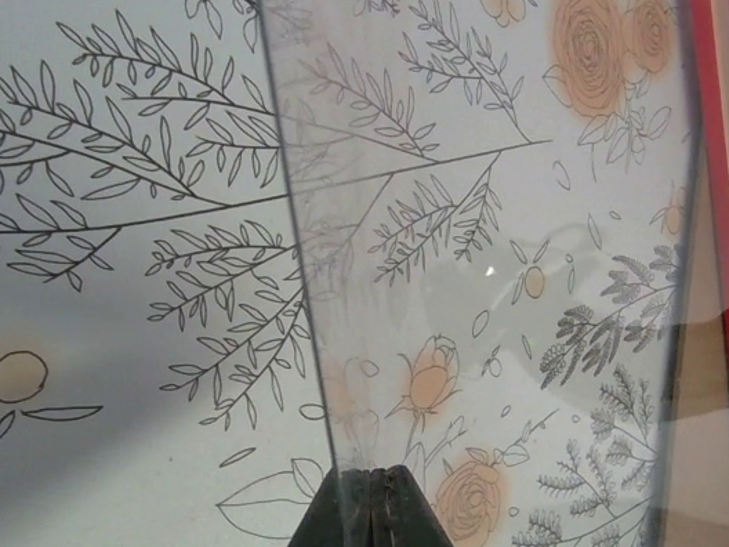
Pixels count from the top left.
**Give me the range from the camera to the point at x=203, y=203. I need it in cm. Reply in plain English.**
The depth of the point at x=203, y=203 is 10.9 centimetres.

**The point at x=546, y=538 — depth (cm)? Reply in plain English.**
The camera is separated from the point at x=546, y=538 by 17.9 centimetres.

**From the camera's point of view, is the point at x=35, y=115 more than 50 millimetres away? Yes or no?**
yes

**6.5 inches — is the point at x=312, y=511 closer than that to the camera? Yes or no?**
yes

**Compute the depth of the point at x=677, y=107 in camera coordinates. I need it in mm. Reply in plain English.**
The camera is separated from the point at x=677, y=107 by 225 millimetres.

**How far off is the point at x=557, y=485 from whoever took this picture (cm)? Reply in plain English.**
The z-distance from the camera to the point at x=557, y=485 is 18.2 centimetres.

